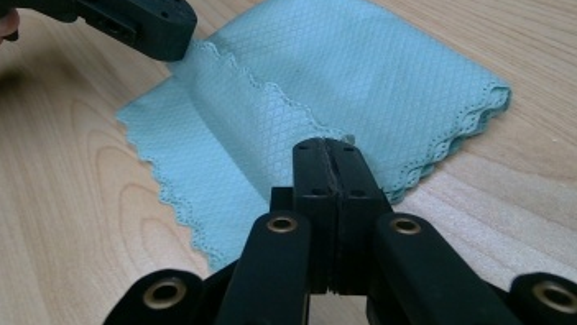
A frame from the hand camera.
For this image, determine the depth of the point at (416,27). Approximately 16.6 cm.
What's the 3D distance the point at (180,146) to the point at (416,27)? Approximately 12.3 cm.
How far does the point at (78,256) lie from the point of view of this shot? Approximately 14.3 cm.
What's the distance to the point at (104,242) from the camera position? Approximately 14.4 cm.
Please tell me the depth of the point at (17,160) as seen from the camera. Approximately 18.1 cm.
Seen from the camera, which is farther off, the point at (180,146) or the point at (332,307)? The point at (180,146).
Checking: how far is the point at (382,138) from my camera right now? Approximately 12.7 cm.
